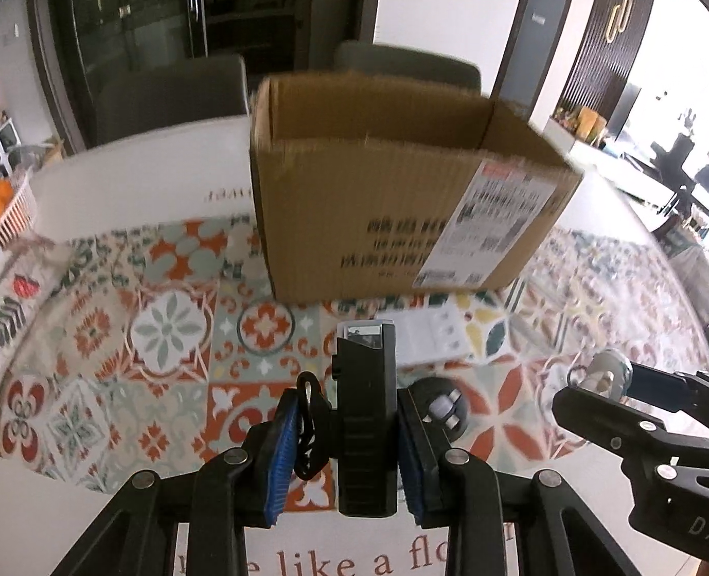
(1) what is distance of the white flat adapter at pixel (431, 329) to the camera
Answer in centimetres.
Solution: roughly 25.4 cm
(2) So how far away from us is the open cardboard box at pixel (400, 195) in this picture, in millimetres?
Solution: roughly 186 mm
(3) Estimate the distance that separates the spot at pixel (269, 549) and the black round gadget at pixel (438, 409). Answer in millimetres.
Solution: roughly 157 mm
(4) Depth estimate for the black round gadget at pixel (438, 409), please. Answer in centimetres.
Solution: roughly 20.4 cm
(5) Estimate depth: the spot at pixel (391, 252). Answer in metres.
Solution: roughly 0.230 m
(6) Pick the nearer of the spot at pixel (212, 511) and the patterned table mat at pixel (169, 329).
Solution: the spot at pixel (212, 511)
